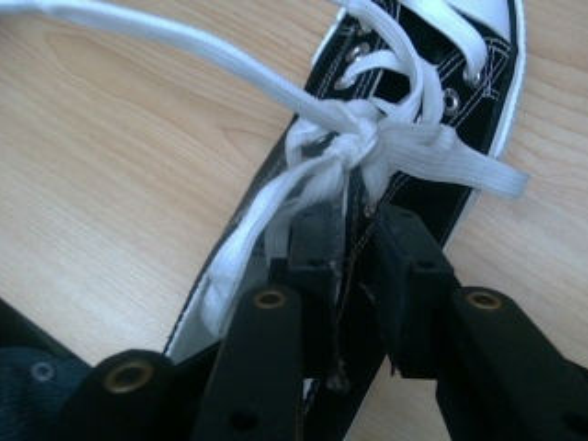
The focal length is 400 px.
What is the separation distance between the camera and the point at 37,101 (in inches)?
8.93

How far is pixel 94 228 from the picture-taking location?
20.2 centimetres

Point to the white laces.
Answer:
(366, 146)

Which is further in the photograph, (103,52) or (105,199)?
(103,52)

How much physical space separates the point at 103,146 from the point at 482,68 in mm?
186

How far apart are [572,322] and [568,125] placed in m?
0.093

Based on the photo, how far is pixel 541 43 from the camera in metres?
0.198

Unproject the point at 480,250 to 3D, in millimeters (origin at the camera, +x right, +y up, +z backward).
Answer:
(84, -14, -176)

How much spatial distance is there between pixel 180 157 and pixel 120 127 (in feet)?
0.129

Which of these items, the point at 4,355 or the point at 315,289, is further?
the point at 4,355

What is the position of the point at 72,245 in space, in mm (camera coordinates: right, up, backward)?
(-109, -12, -201)

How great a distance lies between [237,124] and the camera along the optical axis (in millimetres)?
207

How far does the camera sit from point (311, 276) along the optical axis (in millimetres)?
76

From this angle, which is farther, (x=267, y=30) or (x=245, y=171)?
(x=267, y=30)

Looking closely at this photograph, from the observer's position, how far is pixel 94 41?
23.3cm

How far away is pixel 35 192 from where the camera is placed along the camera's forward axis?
8.35 inches

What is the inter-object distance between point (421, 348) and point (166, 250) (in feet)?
0.479

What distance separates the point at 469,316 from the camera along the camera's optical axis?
0.214 feet
